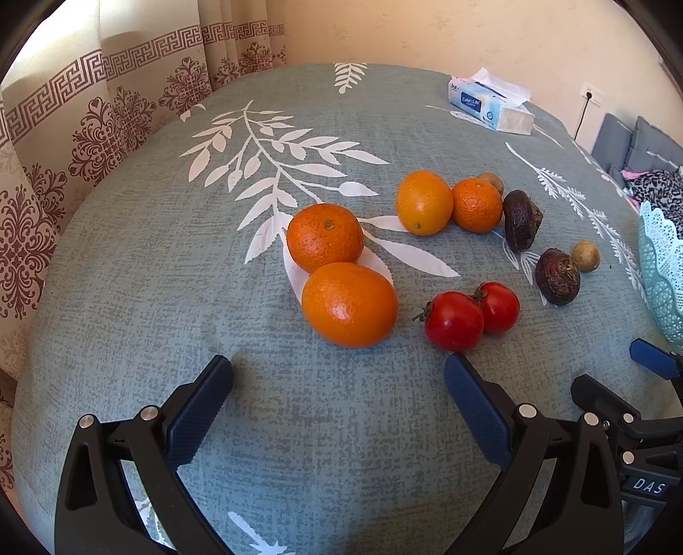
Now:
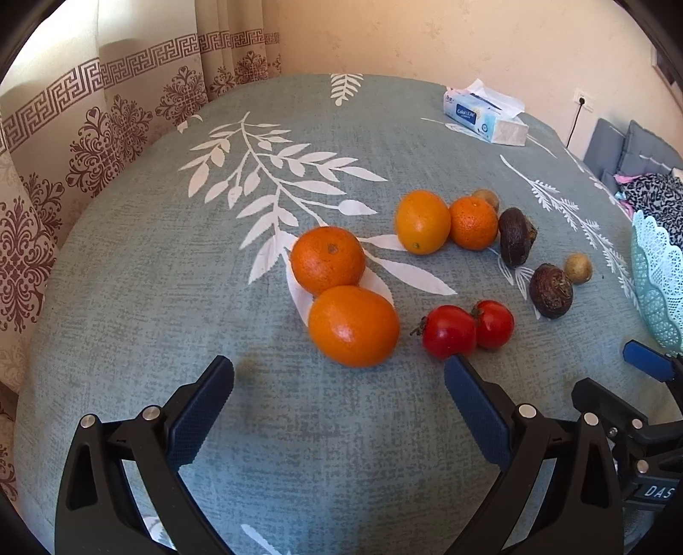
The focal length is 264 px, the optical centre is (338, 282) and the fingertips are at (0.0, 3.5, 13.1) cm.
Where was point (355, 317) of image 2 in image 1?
[351, 294]
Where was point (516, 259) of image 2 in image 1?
[522, 242]
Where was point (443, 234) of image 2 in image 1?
[445, 214]
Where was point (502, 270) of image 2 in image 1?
[506, 253]
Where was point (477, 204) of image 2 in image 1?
[481, 185]
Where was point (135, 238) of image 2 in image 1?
[134, 221]
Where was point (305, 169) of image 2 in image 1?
[306, 153]
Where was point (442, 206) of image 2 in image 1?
[445, 187]
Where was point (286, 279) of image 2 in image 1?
[283, 258]
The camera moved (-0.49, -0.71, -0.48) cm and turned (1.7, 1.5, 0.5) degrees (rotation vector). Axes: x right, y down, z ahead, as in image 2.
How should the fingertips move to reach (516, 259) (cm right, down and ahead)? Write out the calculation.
Match in image 1: (522, 242)
Lens distortion: too large to triangulate
Depth by eye: about 14.8 cm
Right of the camera: about 12.0 cm
Down from the camera: about -1.5 cm
Offset = (right, down, depth) - fingertips = (12.0, -1.5, 14.8) - (0.0, 3.5, 13.1) = (12.0, -5.0, 1.7) cm
Between the fingers? no
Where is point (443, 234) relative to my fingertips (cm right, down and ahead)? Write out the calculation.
Match in image 1: (445, 214)
Lens distortion: too large to triangulate
Depth by eye: about 15.3 cm
Right of the camera: about 6.5 cm
Down from the camera: about -3.0 cm
Offset = (right, down, depth) - fingertips = (6.5, -3.0, 15.3) - (0.0, 3.5, 13.1) = (6.5, -6.5, 2.2) cm
Between the fingers? no
